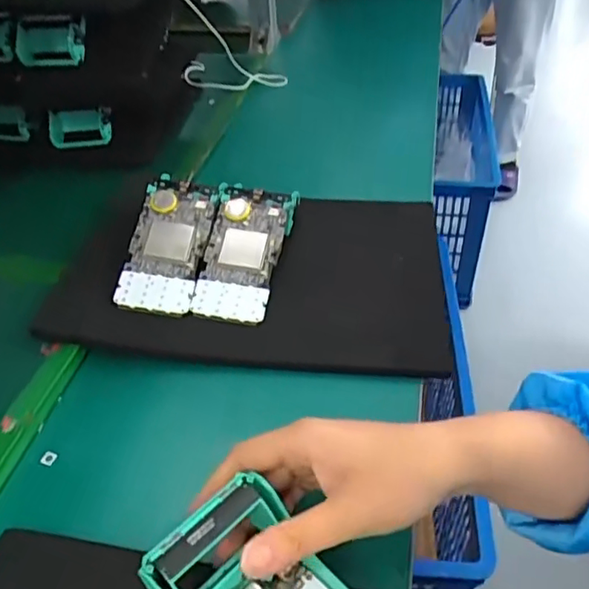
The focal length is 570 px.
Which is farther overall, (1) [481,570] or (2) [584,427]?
(1) [481,570]

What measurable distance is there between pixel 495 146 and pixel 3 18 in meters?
1.61

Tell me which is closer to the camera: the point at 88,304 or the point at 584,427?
the point at 584,427

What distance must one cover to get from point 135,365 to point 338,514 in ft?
0.78

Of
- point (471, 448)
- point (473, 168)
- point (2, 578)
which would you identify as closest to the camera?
point (471, 448)

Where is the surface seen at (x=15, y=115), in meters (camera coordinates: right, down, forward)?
(-0.332, -0.213, 0.689)

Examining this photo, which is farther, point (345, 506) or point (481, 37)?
point (481, 37)

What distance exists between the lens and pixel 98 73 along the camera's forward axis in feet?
2.19

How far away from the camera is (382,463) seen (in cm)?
31.1

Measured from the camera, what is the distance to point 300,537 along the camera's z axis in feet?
0.97

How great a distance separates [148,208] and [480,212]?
3.370 ft

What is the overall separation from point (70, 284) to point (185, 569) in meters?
0.32

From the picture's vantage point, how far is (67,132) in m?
0.70

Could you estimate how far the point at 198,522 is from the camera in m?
0.30

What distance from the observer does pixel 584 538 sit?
313mm

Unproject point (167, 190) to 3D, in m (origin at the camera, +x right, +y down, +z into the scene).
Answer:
(-0.122, -0.100, 0.555)

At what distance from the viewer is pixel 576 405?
336 millimetres

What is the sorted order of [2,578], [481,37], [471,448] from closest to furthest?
[471,448] < [2,578] < [481,37]

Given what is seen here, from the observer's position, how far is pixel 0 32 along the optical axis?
2.097ft

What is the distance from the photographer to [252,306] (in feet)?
1.65

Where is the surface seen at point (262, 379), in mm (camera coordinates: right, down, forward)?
(-26, 70, 477)

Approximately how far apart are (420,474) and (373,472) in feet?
0.08

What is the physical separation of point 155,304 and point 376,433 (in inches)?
9.95
